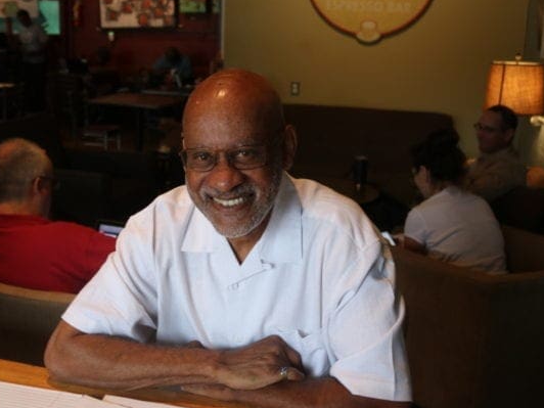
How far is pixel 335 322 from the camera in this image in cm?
121

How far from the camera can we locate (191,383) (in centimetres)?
120

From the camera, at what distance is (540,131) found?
4.15 meters

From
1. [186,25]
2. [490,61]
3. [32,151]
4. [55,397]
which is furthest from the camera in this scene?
[186,25]

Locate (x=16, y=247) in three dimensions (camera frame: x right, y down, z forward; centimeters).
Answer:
(-72, 12, 191)

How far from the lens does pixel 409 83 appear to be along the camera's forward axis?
17.8 feet

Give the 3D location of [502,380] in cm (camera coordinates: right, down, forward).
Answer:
(75, 58, 229)

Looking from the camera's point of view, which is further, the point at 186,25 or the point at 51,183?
the point at 186,25

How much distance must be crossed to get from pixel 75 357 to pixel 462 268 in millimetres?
1375

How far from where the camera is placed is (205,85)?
4.04 ft

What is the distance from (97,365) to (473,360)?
55.3 inches

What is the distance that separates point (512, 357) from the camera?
7.41 feet

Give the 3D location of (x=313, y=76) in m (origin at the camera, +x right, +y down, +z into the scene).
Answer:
(0.33, -1.03, 5.57)

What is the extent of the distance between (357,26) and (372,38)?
0.50 feet

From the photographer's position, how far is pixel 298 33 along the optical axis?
548cm

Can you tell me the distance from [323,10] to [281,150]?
4.36 metres

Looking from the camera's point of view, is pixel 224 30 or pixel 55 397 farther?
pixel 224 30

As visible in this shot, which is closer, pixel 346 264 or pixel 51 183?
pixel 346 264

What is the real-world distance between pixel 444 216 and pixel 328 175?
2.50m

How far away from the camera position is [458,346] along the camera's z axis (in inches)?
89.1

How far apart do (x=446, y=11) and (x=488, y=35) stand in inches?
13.9

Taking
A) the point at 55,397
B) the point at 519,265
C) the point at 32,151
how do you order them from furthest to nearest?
the point at 519,265 > the point at 32,151 > the point at 55,397

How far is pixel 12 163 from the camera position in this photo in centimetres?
217
